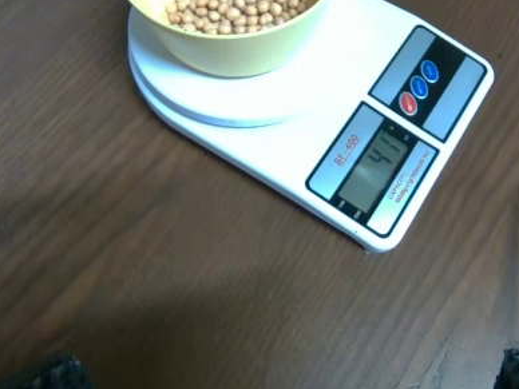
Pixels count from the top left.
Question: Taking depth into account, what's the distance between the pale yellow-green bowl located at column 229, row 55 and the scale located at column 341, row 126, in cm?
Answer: 7.6 centimeters

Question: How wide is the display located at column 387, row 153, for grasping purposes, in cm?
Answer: 2.0 centimeters

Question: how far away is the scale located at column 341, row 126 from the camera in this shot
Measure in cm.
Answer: 25.4 centimeters

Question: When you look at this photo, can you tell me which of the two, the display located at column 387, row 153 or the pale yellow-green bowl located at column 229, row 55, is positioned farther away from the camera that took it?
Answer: The display

